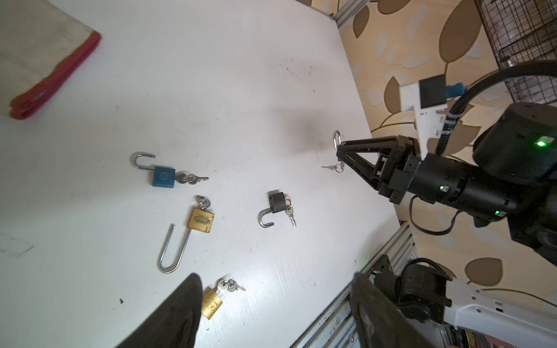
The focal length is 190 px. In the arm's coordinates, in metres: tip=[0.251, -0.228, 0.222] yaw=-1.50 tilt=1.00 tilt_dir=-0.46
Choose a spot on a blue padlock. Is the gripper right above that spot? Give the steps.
Blue padlock: pixel (163, 173)
Spot straight below the gripper: (176, 264)
Error right in the image ≈ -0.035 m
Error up in the image ≈ 0.104 m
Image right, in the arm's axes = (cos(yaw), sin(yaw)) = (cos(-1.50), sin(-1.50)) = (0.071, -0.997)
Image up, in the arm's axes = (-sin(yaw), cos(yaw)) = (0.997, 0.071)
Move = error right × image right + error up × image up = -0.035 × (0.071, -0.997) + 0.104 × (0.997, 0.071) = (0.101, 0.042) m
New position = tip + move = (0.251, -0.228) + (0.101, 0.042) = (0.352, -0.186) m
Distance to move = √(0.101² + 0.042²) = 0.109 m
Lined up (within 0.02 m)? 0.109 ≥ 0.02, so no
